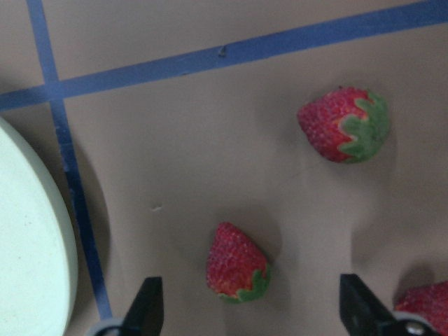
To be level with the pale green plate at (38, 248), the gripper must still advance 0.037 m.
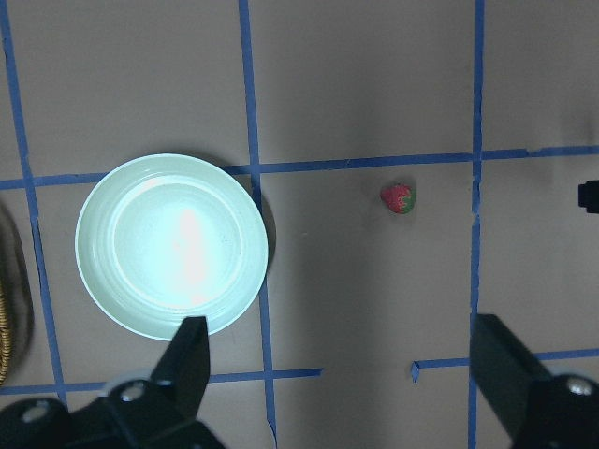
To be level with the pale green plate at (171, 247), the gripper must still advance 0.301 m.
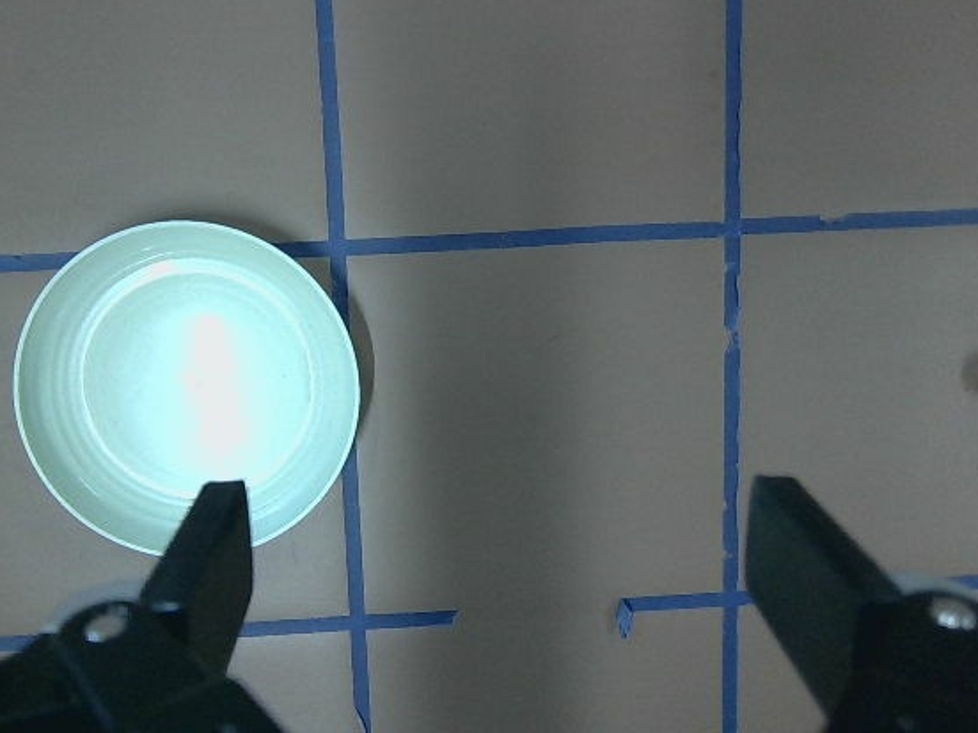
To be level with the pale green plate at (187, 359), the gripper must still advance 0.323 m.
